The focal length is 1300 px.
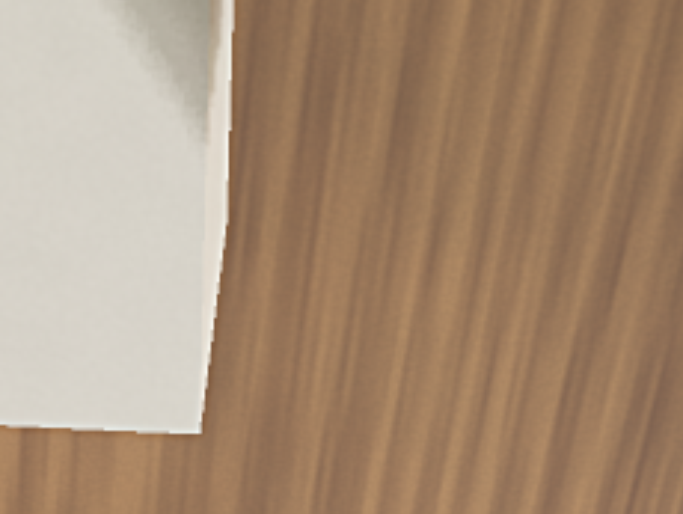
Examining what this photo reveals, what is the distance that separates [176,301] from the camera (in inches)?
4.17

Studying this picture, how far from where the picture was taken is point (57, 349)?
0.107 m

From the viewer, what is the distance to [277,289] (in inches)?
6.46

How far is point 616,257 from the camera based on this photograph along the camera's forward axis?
6.47 inches

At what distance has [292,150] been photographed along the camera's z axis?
0.158 metres

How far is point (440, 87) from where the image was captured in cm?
15.6
